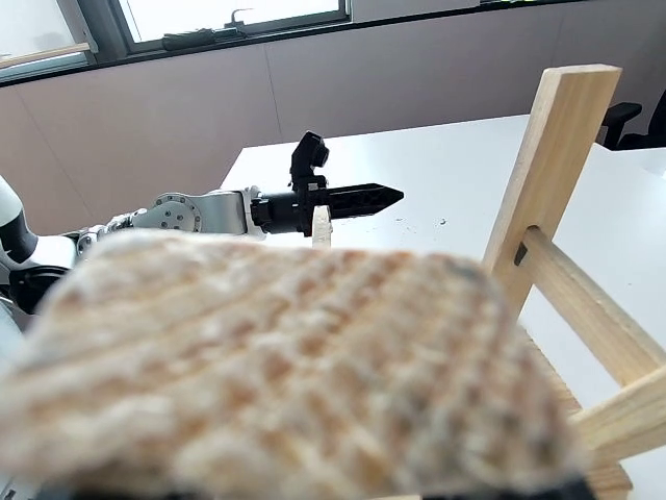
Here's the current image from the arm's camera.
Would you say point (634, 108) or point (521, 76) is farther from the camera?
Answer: point (521, 76)
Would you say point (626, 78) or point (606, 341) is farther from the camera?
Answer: point (626, 78)
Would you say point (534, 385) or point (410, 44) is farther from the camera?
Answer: point (410, 44)
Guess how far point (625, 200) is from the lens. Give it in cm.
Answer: ~46.8cm
